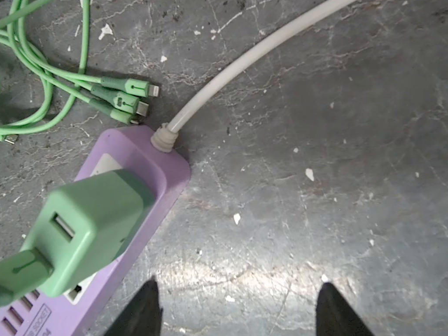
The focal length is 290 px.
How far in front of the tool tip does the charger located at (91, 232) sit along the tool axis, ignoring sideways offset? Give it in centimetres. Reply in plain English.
The along-axis distance from the fingertips to the charger located at (91, 232) works out to 2.3 cm.

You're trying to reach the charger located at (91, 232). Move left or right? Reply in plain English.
Measured against the claw, the charger located at (91, 232) lies left.

